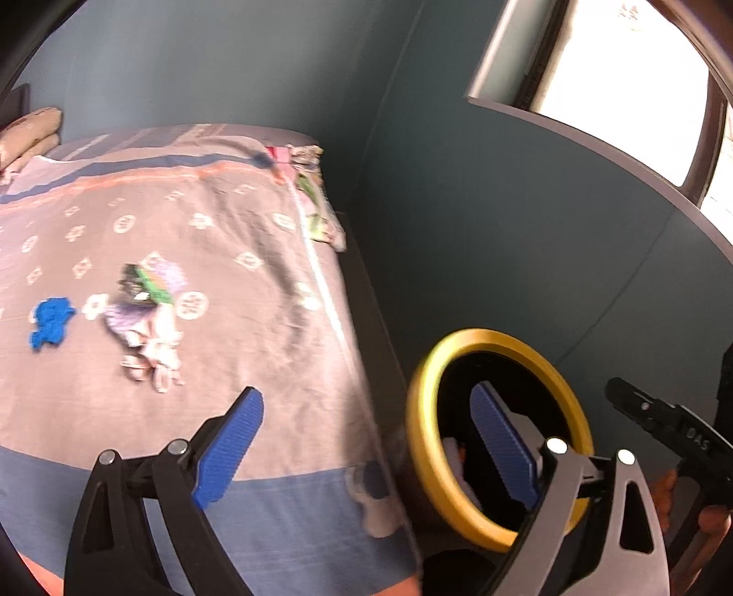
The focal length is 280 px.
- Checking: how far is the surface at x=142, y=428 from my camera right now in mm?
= 191
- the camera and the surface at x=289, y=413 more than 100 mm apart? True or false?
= true
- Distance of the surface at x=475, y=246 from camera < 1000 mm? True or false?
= true
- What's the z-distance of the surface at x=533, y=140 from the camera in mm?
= 447
